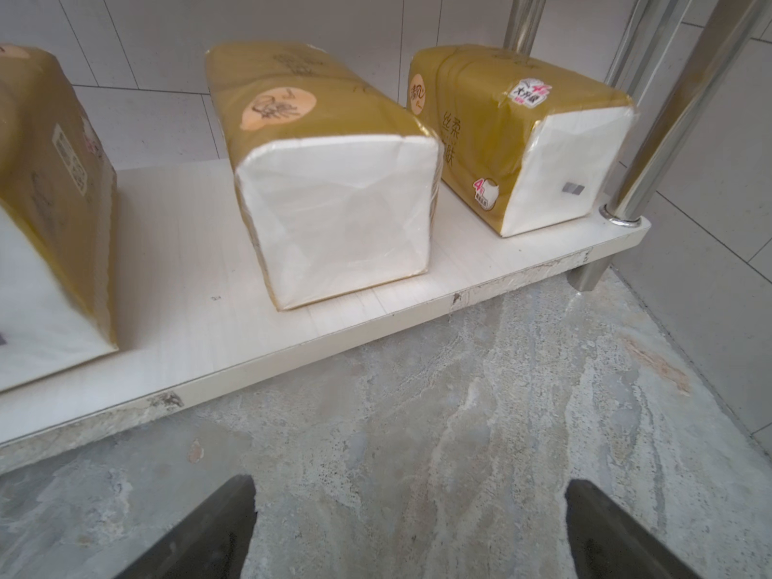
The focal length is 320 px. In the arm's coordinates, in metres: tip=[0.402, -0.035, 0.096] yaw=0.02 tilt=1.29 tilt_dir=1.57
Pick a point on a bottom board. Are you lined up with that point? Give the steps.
Bottom board: pixel (486, 260)
Going straight down, the gripper lands at: (397, 564)
Gap right in the picture ≈ 0.047 m
Gap up in the picture ≈ 0.132 m
Picture right, in the arm's axes = (cos(yaw), sin(yaw)) = (cos(0.02), sin(0.02)) = (1.000, 0.020)
Picture up, in the arm's axes = (-sin(yaw), cos(yaw)) = (-0.020, 1.000)
Move = gap right × picture right + gap up × picture up = 0.047 × (1.000, 0.020) + 0.132 × (-0.020, 1.000) = (0.044, 0.133) m
Goal = tip + move = (0.402, -0.035) + (0.044, 0.133) = (0.446, 0.098) m
Distance to move = √(0.044² + 0.133²) = 0.140 m
Lined up (within 0.02 m)? 0.140 ≥ 0.02, so no
